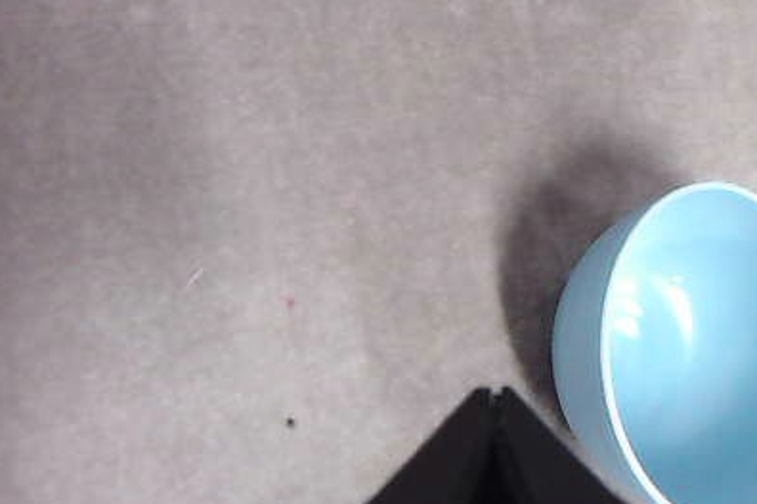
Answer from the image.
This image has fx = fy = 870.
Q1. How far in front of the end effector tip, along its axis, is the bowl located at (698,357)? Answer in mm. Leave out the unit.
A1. 209

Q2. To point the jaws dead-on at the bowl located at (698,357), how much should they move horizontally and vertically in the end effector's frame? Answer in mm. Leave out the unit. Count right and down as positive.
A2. 83, 97

